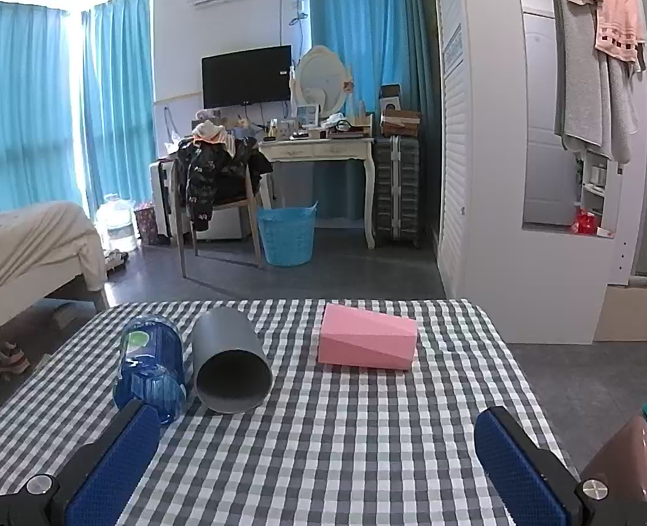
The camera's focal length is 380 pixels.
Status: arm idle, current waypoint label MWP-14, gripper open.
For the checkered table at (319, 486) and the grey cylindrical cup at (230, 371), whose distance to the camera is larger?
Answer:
The grey cylindrical cup.
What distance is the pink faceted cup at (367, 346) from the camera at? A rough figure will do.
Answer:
36 cm.
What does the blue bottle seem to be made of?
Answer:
Clear blue plastic
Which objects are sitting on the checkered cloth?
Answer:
Blue bottle, grey cylinder, pink faceted object
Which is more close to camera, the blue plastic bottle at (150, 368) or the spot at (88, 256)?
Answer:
The blue plastic bottle at (150, 368).
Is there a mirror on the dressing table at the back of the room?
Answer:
Yes, an oval mirror stands on the dressing table.
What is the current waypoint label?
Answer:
MWP-14
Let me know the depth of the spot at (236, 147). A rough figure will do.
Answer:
183 cm.
